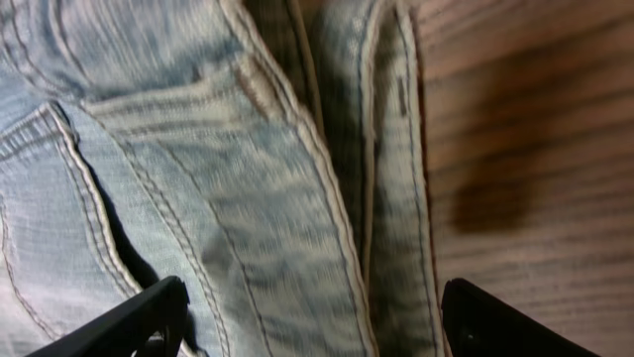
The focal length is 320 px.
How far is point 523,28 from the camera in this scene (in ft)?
0.284

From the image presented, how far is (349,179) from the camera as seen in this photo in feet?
0.399

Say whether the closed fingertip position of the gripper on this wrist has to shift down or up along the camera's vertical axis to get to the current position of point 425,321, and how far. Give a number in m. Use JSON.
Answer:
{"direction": "down", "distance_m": 0.026}

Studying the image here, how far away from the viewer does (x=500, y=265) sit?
112 millimetres

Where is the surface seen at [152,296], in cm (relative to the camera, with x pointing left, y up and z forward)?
(3.9, -2.9, 7.7)

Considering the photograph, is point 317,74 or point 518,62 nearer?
point 518,62

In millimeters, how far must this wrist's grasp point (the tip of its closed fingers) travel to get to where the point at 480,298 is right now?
45

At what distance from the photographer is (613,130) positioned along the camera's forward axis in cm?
8.8

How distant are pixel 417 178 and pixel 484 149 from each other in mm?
23

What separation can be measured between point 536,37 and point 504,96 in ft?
0.055

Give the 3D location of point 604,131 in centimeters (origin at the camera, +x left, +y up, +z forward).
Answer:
(-8.1, 1.3, 8.8)

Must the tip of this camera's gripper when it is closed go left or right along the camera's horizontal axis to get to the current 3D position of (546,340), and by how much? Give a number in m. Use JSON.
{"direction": "right", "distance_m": 0.043}

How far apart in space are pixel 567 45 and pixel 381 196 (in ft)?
0.228

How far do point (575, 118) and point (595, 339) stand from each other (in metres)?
0.079

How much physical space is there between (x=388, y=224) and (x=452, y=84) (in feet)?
0.179

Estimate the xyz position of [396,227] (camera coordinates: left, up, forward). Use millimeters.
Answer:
(-31, -19, 122)

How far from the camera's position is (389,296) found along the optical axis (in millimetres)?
136

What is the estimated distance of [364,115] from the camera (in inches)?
4.36

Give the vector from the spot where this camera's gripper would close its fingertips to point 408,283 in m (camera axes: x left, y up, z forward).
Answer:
(-0.038, -0.008, 0.035)

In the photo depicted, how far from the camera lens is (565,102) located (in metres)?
0.089

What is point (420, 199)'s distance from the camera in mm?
114

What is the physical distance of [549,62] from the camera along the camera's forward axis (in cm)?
8.7

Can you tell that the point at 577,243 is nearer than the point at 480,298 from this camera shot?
No

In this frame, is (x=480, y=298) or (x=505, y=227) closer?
(x=480, y=298)

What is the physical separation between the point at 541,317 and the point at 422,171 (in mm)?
69
